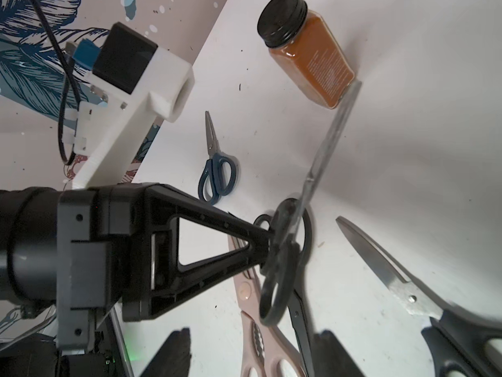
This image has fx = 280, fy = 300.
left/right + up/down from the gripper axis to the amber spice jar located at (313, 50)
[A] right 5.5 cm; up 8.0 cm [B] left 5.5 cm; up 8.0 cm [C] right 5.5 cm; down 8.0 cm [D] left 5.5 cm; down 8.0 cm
A
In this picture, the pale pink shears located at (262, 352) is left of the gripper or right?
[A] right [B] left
A
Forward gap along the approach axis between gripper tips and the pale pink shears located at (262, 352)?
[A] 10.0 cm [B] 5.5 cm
A
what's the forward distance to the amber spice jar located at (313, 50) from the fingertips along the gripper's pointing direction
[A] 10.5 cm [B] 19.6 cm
B
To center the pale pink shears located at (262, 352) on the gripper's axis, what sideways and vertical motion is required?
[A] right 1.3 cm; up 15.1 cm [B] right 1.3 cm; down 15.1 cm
B
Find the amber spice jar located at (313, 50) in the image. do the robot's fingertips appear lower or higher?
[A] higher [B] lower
B
